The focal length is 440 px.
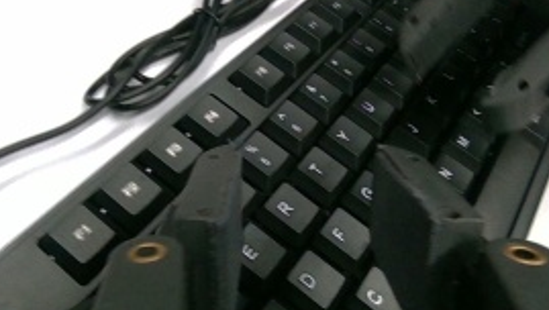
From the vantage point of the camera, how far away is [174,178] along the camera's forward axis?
0.462 feet

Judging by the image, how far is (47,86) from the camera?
17.4 cm

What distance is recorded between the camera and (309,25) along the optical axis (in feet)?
0.621

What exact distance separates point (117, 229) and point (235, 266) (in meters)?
0.059

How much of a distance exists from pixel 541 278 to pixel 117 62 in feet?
0.543

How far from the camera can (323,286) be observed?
13.2 cm

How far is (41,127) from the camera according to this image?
0.164 m

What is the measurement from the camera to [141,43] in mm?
187

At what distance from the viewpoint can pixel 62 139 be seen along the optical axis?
163 mm

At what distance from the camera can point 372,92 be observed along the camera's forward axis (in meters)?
0.177

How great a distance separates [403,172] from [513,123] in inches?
2.83

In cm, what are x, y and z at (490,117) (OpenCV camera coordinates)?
(6.7, -1.2, 13.7)

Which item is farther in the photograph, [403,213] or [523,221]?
[523,221]

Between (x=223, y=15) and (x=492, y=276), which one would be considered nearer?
(x=492, y=276)

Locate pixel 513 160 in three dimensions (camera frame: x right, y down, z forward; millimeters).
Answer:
(95, 2, 176)

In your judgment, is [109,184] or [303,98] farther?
[303,98]
